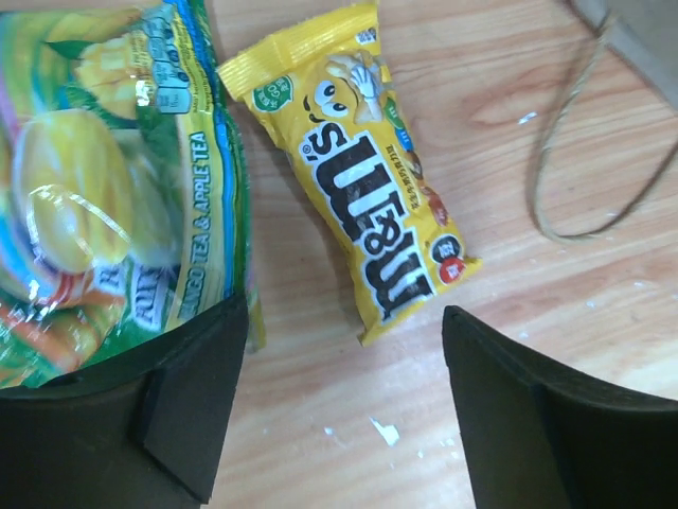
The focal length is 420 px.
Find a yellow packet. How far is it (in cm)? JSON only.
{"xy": [360, 181], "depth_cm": 15.0}
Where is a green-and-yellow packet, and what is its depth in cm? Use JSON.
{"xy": [117, 191], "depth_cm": 13.1}
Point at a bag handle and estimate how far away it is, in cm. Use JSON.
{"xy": [593, 148], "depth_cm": 19.7}
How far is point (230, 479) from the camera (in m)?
0.18
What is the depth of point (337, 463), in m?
0.19
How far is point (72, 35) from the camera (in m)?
0.13
